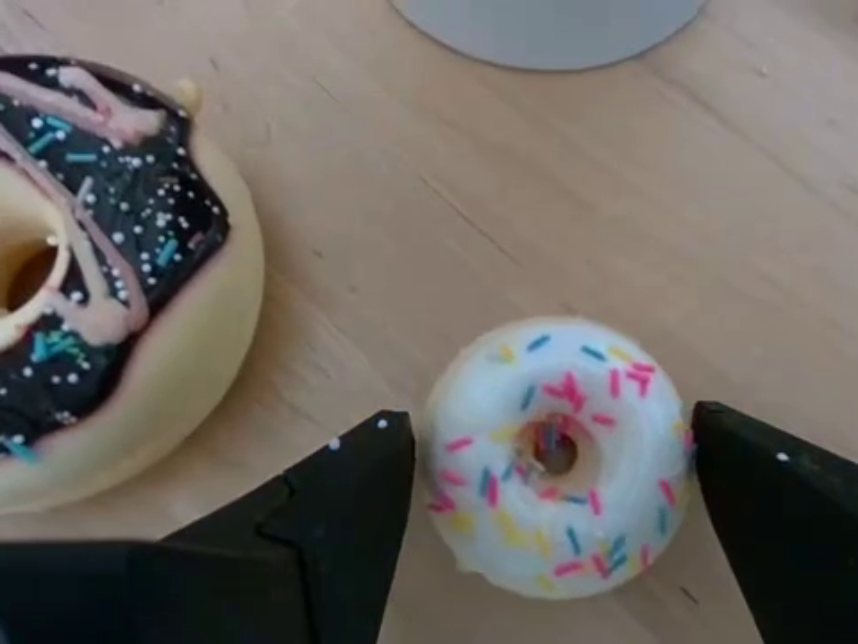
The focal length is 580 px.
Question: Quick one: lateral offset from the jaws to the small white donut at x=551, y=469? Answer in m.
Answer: 0.002m to the left.

